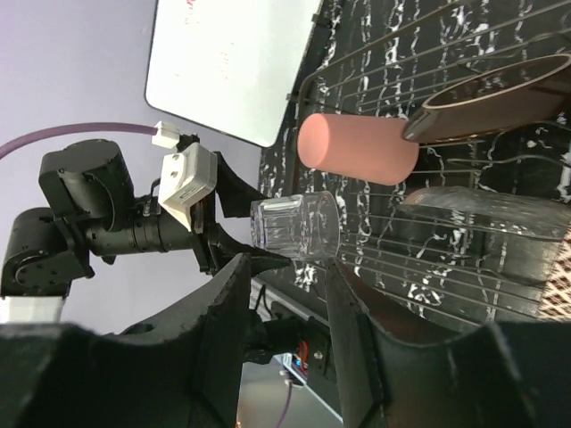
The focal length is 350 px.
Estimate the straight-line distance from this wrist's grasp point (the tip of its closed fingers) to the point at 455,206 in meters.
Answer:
0.16

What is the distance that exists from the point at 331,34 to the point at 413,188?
34.9cm

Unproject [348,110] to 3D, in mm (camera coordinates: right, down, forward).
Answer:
(98, -178, 577)

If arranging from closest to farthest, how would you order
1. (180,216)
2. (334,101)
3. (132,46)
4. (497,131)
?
(497,131)
(180,216)
(334,101)
(132,46)

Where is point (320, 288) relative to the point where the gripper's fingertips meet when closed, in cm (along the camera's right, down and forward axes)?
(5.8, 10.6, 47.0)

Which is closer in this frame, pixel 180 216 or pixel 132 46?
pixel 180 216

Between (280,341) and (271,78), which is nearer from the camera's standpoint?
(280,341)

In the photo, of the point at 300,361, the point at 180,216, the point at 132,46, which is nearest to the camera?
the point at 180,216

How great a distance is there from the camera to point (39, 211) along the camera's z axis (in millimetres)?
351

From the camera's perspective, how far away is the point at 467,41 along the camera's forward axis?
40.1 centimetres

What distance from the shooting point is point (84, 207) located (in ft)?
1.05

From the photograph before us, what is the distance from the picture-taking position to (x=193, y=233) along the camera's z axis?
333 millimetres

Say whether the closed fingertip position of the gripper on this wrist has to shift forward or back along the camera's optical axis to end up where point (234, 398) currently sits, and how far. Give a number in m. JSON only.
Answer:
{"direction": "back", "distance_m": 0.041}

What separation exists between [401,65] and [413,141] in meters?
0.23

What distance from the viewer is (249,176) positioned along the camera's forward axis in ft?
2.98

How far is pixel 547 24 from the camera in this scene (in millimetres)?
332

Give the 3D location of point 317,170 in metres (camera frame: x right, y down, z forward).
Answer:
(0.052, -0.087, 0.646)

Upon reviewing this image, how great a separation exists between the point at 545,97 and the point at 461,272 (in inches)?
8.55

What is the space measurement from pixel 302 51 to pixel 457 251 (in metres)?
0.47

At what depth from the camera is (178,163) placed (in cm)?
28.6

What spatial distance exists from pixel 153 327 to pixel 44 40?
32.07 inches

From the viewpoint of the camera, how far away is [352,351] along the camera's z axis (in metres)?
0.08

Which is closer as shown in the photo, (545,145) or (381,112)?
(545,145)

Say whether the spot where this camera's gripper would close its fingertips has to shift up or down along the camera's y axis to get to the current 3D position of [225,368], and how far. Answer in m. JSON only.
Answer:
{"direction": "down", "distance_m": 0.021}

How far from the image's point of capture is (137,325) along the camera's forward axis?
7.5 cm

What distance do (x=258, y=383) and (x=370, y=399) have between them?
32.45 inches

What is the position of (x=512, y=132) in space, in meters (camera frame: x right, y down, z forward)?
(0.229, -0.087, 0.354)
